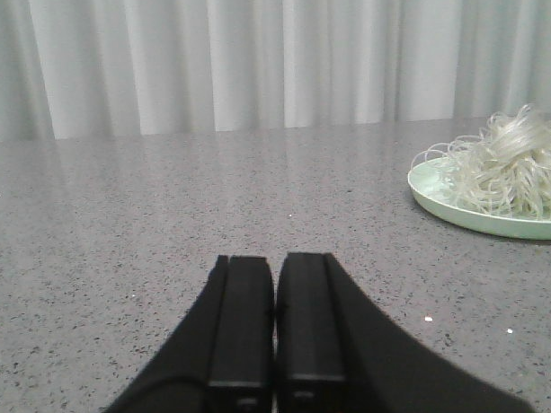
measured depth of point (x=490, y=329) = 25.7 centimeters
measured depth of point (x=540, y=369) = 22.6 centimeters
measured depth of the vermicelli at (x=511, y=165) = 35.1 centimeters
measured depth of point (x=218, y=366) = 7.6 centimeters
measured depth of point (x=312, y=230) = 38.9 centimeters
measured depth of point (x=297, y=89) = 76.5 centimeters
